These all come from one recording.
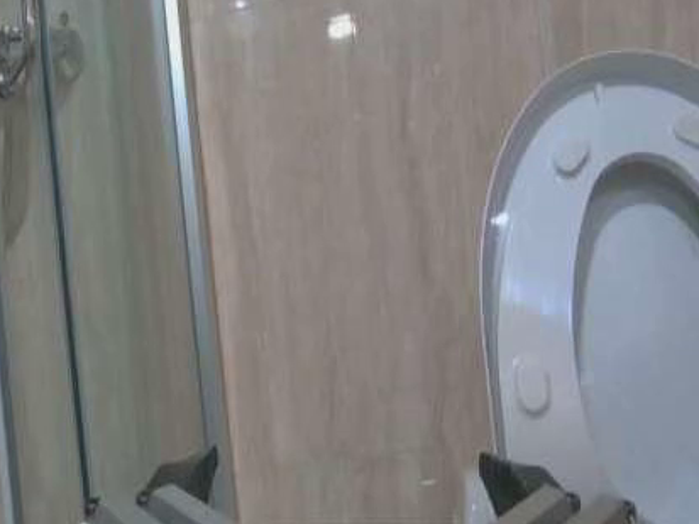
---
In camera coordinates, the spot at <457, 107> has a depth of 89.1 centimeters.
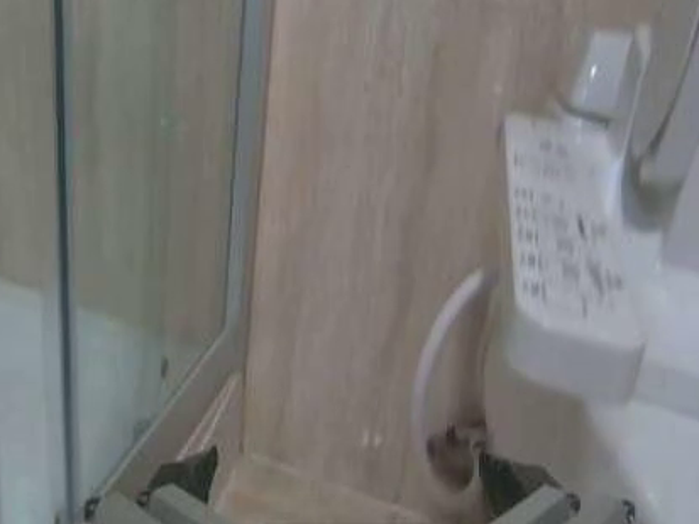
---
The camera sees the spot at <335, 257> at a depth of 74.2 centimeters.
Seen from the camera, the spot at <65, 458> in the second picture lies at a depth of 48.2 centimeters.
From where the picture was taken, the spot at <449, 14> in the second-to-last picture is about 90.0 centimeters away.
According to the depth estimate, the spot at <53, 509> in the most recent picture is 46.9 centimeters from the camera.
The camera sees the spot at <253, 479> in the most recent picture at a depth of 79.2 centimeters.
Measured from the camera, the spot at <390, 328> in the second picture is 78.3 centimeters away.
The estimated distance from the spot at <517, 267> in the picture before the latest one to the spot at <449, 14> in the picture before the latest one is 42.4 centimeters.
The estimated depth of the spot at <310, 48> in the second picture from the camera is 70.1 centimeters.
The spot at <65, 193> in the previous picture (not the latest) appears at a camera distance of 53.9 centimeters.
